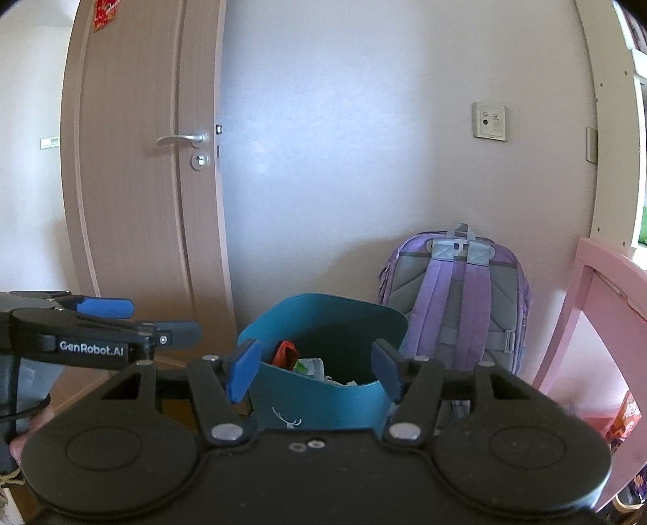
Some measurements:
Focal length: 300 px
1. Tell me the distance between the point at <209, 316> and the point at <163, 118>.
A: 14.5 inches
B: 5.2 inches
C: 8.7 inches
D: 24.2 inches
D: 24.2 inches
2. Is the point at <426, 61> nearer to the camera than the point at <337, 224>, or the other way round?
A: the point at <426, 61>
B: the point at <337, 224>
A: the point at <426, 61>
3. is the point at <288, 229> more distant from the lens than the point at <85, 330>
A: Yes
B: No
A: Yes
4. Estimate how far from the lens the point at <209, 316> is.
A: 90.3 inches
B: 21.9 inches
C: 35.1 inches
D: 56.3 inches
C: 35.1 inches
